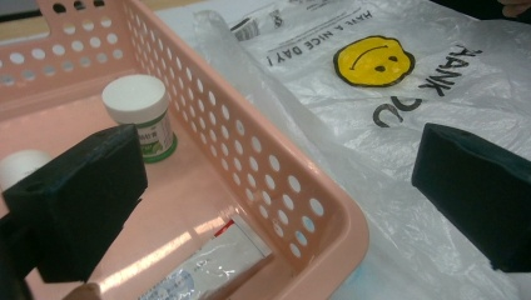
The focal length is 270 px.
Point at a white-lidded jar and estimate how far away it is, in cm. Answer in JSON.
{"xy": [135, 95], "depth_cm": 18.1}
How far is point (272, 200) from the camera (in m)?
0.15
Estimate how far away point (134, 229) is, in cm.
17.7
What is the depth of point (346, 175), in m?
0.22
